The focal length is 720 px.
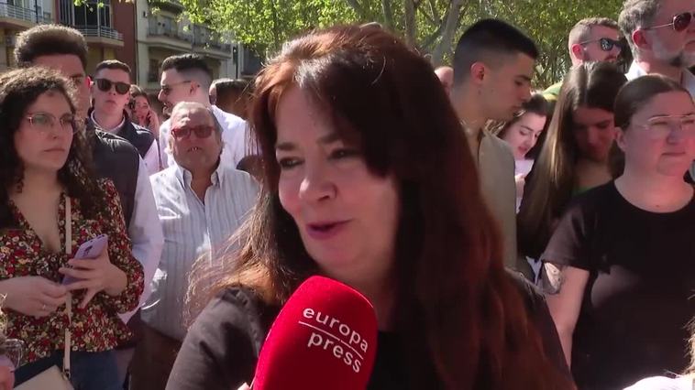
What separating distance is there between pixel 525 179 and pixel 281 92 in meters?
2.37

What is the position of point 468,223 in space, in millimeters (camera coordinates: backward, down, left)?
(-1619, 65, -271)

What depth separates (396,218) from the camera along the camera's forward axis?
1.60 metres

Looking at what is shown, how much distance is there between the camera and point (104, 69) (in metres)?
5.51

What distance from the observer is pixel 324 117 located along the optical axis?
4.81ft

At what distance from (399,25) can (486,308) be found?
18.4 m

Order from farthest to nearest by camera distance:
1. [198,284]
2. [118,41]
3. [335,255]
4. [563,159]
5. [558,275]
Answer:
[118,41] → [563,159] → [558,275] → [198,284] → [335,255]

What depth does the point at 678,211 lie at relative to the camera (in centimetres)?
267

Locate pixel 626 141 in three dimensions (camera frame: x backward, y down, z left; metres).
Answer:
(-2.84, -0.21, -1.10)

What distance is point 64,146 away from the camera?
2861 mm

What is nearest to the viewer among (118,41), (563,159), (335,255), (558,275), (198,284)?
(335,255)

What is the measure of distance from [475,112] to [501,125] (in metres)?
1.36

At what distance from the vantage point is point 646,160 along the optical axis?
273 centimetres

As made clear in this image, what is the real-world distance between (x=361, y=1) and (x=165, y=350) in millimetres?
14882

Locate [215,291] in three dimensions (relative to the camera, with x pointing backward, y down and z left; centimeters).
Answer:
(-166, 22, 31)

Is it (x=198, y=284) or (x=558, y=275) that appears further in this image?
(x=558, y=275)

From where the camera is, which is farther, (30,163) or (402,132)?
(30,163)

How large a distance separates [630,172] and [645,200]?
0.43ft

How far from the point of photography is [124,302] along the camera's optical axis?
2992 millimetres

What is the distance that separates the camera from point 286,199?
1.51m

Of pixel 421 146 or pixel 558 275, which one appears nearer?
pixel 421 146

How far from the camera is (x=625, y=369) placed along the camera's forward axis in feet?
8.45

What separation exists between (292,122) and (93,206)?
1702mm
